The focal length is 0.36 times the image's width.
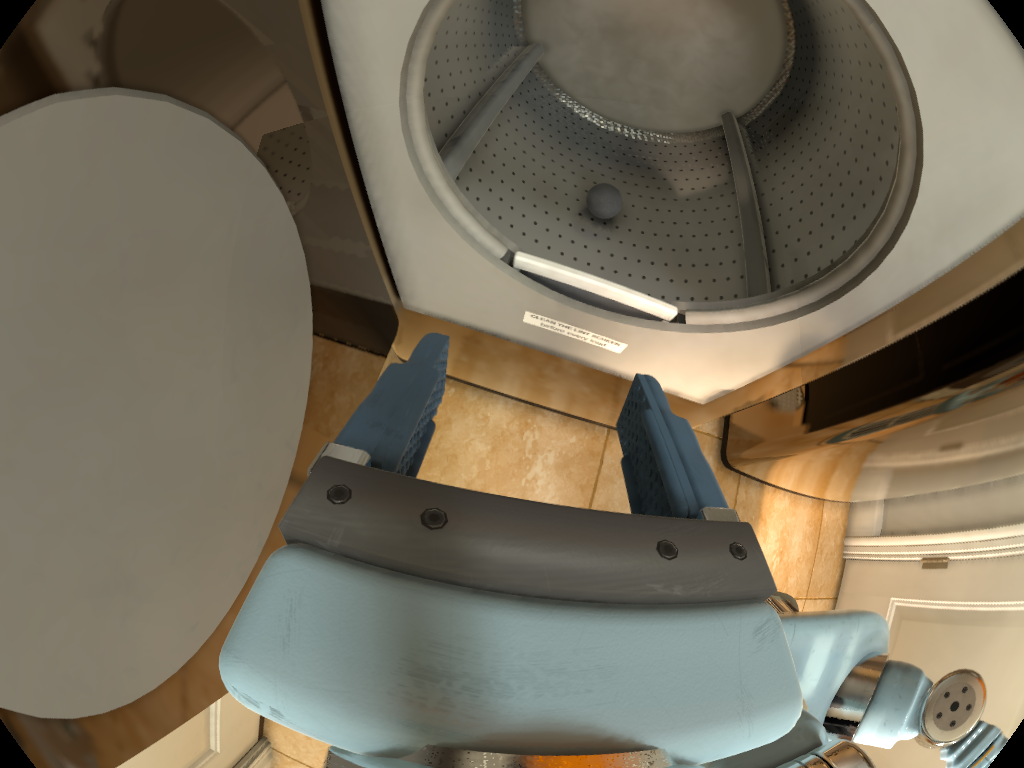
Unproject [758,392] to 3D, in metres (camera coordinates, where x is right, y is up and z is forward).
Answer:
(0.359, -0.012, 0.454)

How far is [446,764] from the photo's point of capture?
25 mm

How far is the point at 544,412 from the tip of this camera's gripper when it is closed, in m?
0.709

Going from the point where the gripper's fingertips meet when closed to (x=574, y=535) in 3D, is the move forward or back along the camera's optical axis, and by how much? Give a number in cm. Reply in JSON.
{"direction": "back", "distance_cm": 9.2}

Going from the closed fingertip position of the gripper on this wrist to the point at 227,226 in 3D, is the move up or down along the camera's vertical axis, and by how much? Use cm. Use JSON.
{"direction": "up", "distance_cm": 9.3}

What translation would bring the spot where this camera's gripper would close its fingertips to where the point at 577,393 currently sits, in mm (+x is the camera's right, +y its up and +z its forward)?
(111, -18, 524)

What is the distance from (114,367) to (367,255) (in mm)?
302

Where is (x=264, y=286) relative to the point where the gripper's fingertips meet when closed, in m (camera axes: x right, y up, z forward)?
(-0.188, 0.069, 0.064)

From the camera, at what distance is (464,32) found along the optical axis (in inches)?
14.23

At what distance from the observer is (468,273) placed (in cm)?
41.7

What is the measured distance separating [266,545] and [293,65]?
42.5cm

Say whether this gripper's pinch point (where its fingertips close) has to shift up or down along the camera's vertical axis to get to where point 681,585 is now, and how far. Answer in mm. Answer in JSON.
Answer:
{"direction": "down", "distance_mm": 36}

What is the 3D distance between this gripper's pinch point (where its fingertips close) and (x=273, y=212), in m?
0.213

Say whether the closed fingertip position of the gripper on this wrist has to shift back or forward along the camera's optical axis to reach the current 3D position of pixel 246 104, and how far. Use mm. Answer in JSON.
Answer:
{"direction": "back", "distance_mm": 24}

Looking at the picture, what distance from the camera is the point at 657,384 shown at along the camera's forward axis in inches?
5.50

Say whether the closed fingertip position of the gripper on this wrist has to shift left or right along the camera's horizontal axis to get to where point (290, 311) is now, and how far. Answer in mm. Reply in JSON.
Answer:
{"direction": "left", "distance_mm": 192}

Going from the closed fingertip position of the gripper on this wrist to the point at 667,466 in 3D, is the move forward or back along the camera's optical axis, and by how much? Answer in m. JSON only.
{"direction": "back", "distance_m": 0.054}

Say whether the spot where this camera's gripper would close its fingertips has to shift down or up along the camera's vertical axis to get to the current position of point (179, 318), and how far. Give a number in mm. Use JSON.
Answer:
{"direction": "up", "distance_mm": 36}

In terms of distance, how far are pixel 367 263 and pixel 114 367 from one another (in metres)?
0.306

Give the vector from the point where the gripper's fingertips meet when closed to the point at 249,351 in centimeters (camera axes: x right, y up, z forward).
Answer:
(-20.3, 2.3, 6.8)
